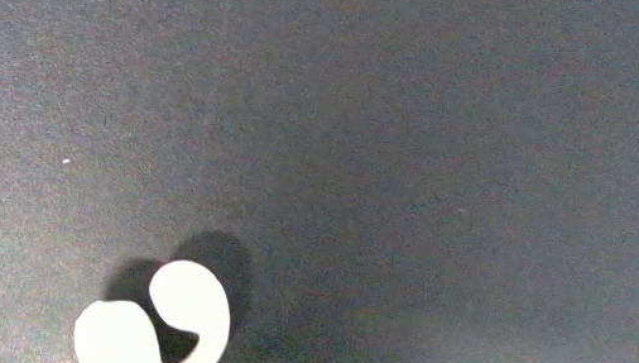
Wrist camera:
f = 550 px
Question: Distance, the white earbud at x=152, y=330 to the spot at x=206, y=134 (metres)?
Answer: The distance from the white earbud at x=152, y=330 to the spot at x=206, y=134 is 0.040 m.

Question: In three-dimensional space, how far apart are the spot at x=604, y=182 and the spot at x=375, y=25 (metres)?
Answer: Straight-line distance, the spot at x=604, y=182 to the spot at x=375, y=25: 0.054 m.

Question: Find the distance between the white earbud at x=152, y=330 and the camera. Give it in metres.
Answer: The camera depth at the white earbud at x=152, y=330 is 0.106 m.

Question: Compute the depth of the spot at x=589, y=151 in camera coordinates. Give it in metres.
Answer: The camera's distance to the spot at x=589, y=151 comes out to 0.113 m.

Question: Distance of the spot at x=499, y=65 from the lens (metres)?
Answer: The range from the camera to the spot at x=499, y=65 is 0.108 m.

